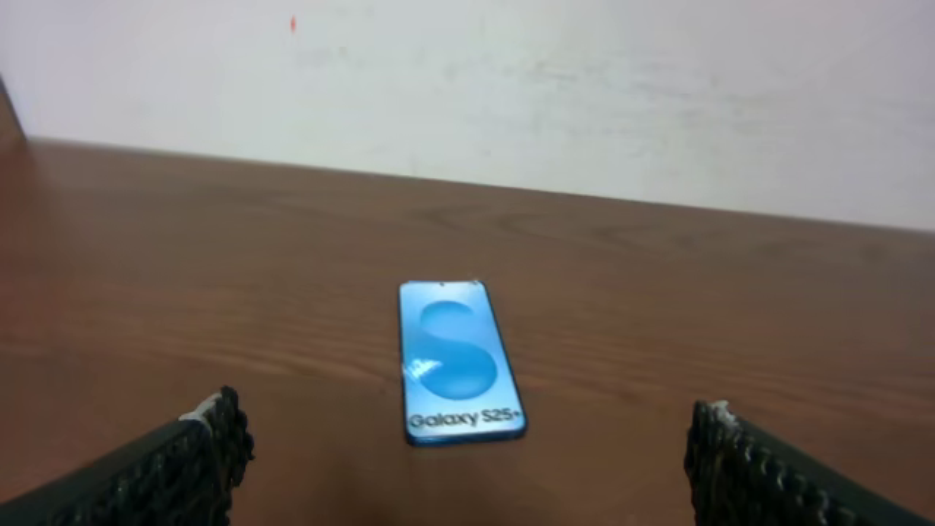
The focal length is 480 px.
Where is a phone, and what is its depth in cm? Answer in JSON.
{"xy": [462, 403], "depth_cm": 29.8}
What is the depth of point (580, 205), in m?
0.593
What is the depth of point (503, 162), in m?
0.602
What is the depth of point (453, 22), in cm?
52.0
